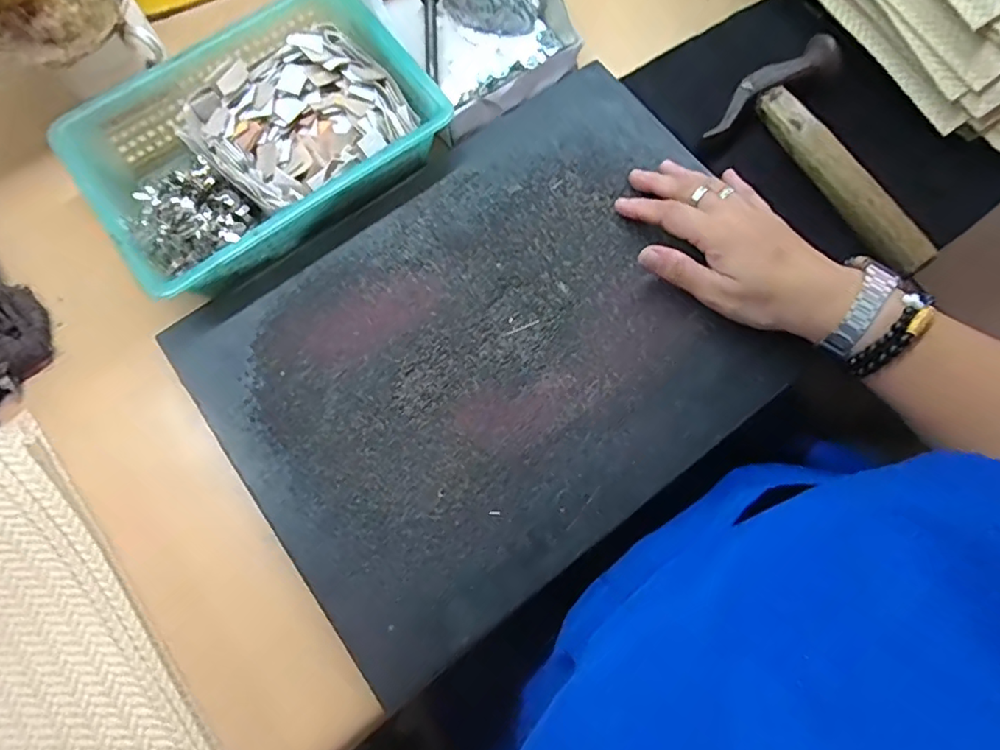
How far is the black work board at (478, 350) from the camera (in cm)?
39.6
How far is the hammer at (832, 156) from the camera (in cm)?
42.3
